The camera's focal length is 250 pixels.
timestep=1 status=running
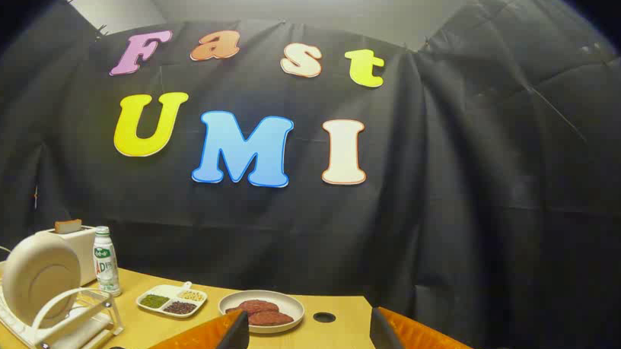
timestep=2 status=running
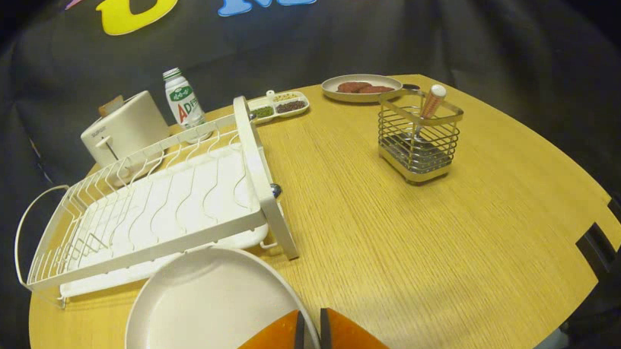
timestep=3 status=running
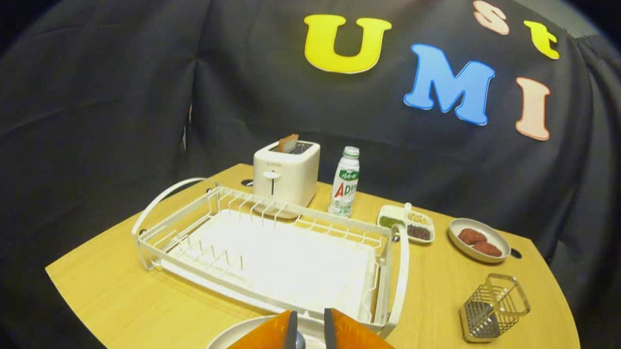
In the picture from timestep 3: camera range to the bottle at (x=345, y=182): 0.57 m
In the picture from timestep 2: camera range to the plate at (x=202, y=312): 0.17 m
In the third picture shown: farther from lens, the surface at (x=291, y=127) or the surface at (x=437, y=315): the surface at (x=291, y=127)
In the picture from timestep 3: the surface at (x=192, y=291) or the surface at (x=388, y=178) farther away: the surface at (x=388, y=178)
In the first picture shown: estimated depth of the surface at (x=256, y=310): 0.44 m
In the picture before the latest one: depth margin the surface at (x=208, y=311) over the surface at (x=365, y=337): 0.08 m
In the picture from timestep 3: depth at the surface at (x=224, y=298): 0.31 m
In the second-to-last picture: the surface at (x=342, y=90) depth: 0.60 m
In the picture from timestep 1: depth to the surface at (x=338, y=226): 0.87 m
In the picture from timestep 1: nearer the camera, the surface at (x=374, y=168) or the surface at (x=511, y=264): the surface at (x=511, y=264)
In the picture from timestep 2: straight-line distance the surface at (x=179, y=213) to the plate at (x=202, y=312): 0.17 m
